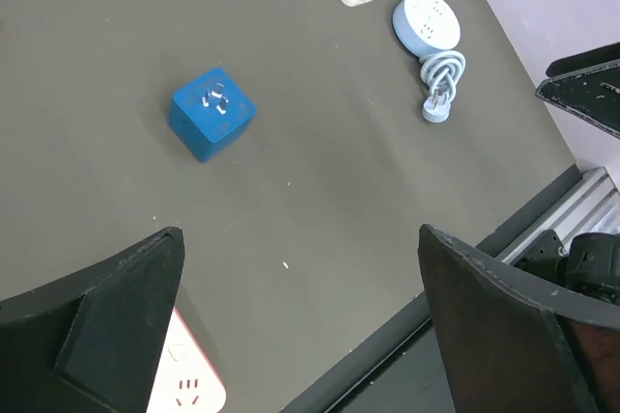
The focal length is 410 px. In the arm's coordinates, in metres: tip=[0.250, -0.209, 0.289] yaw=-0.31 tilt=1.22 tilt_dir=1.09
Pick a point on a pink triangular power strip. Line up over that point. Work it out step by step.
Pink triangular power strip: pixel (189, 389)
Going straight down, the gripper lands at: (185, 282)
Offset right in the image ~ 0.006 m
Offset up in the image ~ -0.090 m
Image right, in the arm's axes = (cos(yaw), sin(yaw)) = (cos(-0.31), sin(-0.31)) = (0.952, -0.305)
Image up, in the arm's axes = (-sin(yaw), cos(yaw)) = (0.305, 0.952)
Move = offset right * image right + offset up * image up = 0.006 * (0.952, -0.305) + (-0.090) * (0.305, 0.952) = (-0.022, -0.088) m
New position = tip + move = (0.250, -0.209) + (-0.022, -0.088) = (0.228, -0.297) m
Distance to move = sqrt((-0.022)**2 + (-0.088)**2) = 0.091 m
Lined up before moving (within 0.02 m)? 0.091 >= 0.02, so no
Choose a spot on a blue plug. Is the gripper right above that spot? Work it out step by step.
Blue plug: pixel (212, 111)
Going straight down, the gripper lands at: (185, 282)
Offset right in the image ~ 0.002 m
Offset up in the image ~ 0.151 m
Image right, in the arm's axes = (cos(yaw), sin(yaw)) = (cos(-0.31), sin(-0.31)) = (0.952, -0.305)
Image up, in the arm's axes = (-sin(yaw), cos(yaw)) = (0.305, 0.952)
Move = offset right * image right + offset up * image up = 0.002 * (0.952, -0.305) + 0.151 * (0.305, 0.952) = (0.048, 0.143) m
New position = tip + move = (0.250, -0.209) + (0.048, 0.143) = (0.298, -0.066) m
Distance to move = sqrt(0.048**2 + 0.143**2) = 0.151 m
Lined up (within 0.02 m)? 0.151 >= 0.02, so no
